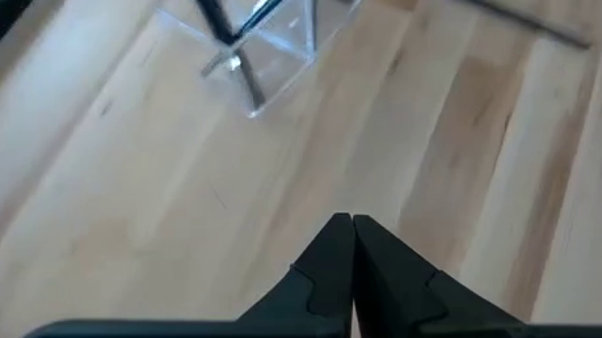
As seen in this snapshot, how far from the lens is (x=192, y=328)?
0.115 ft

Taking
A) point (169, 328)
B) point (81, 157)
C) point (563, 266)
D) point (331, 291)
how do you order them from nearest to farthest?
point (169, 328)
point (331, 291)
point (563, 266)
point (81, 157)

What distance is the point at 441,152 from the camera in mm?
267

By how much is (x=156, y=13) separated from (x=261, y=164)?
0.148 m

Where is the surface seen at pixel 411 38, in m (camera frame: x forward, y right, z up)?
(0.297, 0.078, 0.093)

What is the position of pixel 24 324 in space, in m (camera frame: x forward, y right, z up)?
(0.252, -0.160, -0.090)

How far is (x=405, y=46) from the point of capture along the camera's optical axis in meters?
0.295

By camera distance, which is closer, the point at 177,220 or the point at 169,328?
the point at 169,328

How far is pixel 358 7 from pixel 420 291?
0.280m

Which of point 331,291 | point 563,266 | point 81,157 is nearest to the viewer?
point 331,291

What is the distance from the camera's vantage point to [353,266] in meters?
0.078

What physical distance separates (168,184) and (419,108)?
170 mm

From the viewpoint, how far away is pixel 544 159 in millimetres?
260

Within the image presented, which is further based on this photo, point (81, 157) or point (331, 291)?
point (81, 157)

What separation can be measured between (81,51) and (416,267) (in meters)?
0.317

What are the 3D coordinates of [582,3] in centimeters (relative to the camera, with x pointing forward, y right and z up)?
(29.6, 20.5, 12.1)

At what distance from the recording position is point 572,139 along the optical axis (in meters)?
0.263

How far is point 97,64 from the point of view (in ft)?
1.015

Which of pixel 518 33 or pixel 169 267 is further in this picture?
pixel 518 33

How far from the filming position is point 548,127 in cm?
26.7

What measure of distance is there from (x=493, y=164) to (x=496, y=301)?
83 millimetres

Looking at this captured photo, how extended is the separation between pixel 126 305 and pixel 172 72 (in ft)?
0.514

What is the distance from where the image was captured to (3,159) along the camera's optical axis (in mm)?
290
